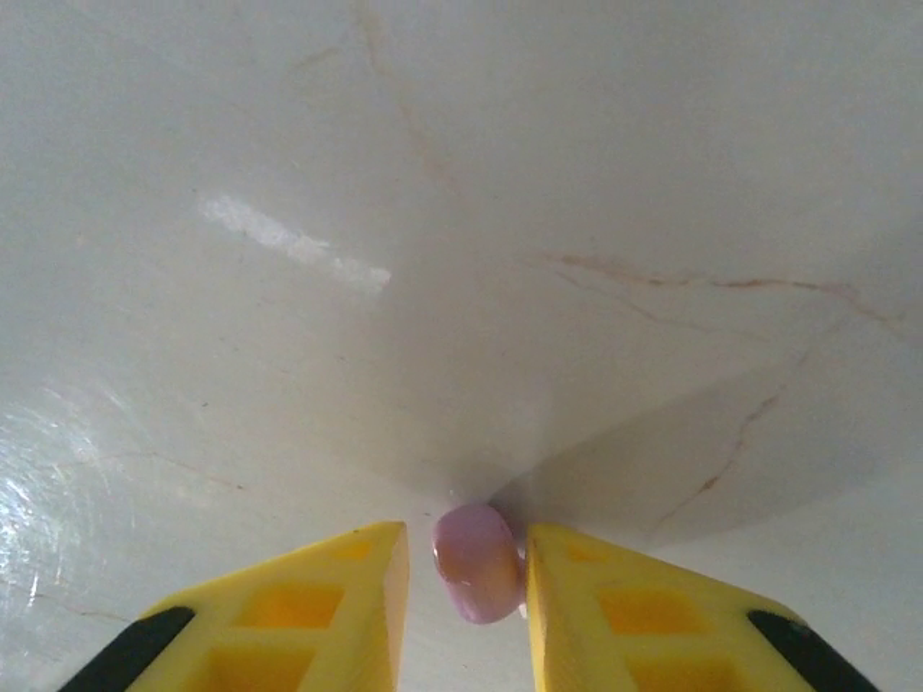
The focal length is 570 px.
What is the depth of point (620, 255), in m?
0.07
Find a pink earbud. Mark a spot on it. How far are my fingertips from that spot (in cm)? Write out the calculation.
Where the fingertips would meet: at (466, 548), depth ≈ 9.4 cm
Pink earbud: at (478, 564), depth ≈ 9.1 cm
Ahead = object depth - fingertip depth = 9.1 - 9.4 = -0.3 cm
Right of the fingertips ≈ 0.2 cm
Down from the fingertips ≈ 0.1 cm
Straight-line distance = √(ahead² + right² + down²) = √((-0.3)² + 0.2² + 0.1²) = 0.4 cm
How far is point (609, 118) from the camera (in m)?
0.07
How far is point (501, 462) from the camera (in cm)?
9.5
